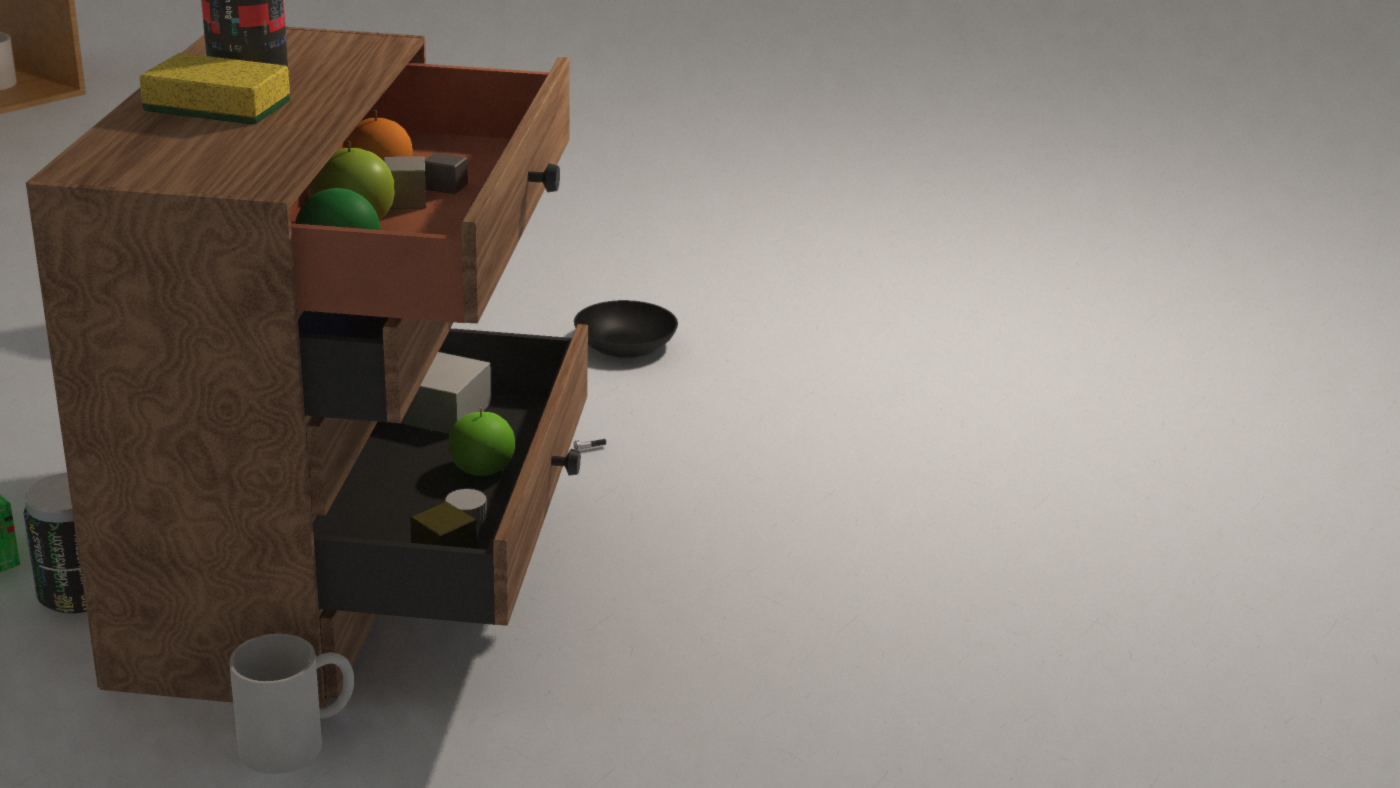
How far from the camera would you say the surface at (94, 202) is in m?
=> 1.53
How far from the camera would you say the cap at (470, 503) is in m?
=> 1.84
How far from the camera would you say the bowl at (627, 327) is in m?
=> 2.50
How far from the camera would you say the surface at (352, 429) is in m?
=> 1.73
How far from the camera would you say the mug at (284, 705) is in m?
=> 1.64
